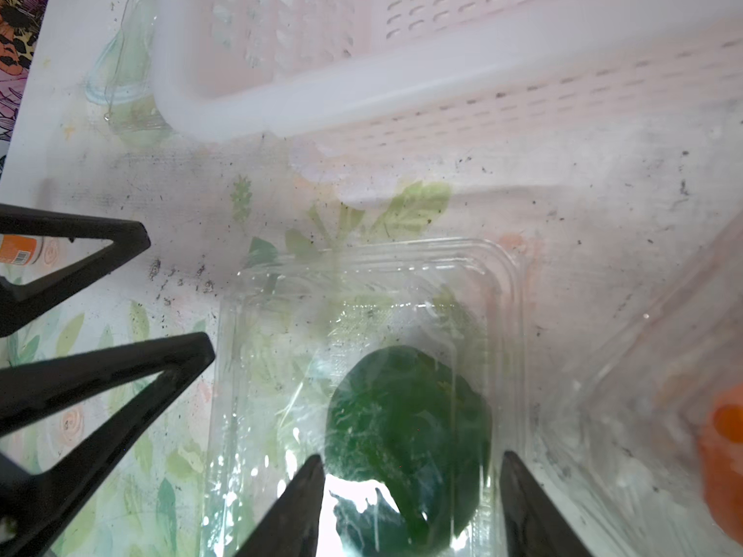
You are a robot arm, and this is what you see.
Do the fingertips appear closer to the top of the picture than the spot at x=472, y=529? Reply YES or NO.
YES

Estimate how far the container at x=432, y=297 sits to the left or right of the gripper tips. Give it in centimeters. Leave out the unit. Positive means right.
1.2

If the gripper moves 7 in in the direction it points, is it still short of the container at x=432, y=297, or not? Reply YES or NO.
NO

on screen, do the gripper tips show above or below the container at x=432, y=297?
below

